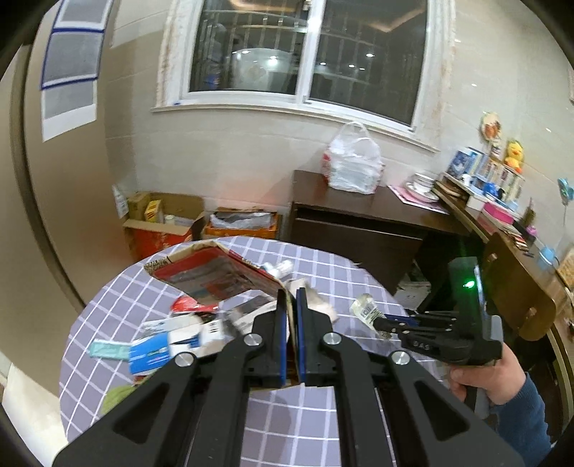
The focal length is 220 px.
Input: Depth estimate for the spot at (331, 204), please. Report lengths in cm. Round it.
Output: 81
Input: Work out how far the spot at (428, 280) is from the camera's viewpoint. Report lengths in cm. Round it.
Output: 111
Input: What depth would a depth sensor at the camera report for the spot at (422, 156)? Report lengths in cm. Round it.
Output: 102
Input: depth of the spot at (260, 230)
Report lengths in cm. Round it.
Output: 107
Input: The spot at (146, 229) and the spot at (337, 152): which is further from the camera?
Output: spot at (146, 229)
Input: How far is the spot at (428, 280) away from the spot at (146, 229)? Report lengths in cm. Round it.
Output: 164
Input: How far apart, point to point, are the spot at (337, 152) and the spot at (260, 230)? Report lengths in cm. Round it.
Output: 51
